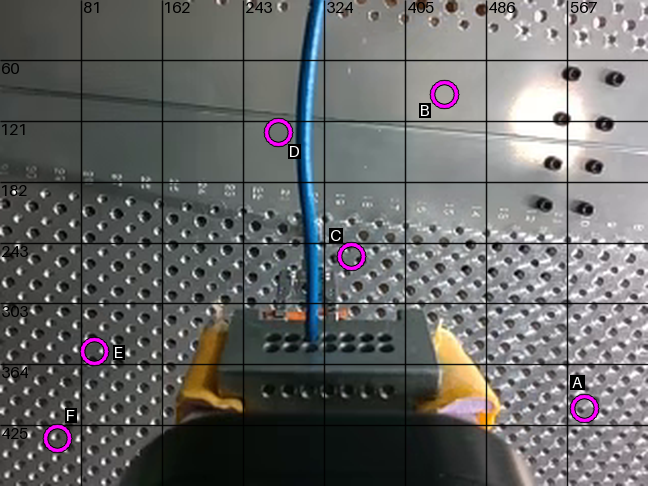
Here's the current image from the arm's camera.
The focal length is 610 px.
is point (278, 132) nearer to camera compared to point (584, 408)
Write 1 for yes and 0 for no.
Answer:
1
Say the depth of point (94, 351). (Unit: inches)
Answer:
18.5
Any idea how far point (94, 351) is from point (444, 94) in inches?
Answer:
12.7
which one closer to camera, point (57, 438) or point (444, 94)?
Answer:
point (444, 94)
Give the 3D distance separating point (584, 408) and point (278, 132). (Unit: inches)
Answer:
12.9
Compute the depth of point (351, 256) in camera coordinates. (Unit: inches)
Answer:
17.8
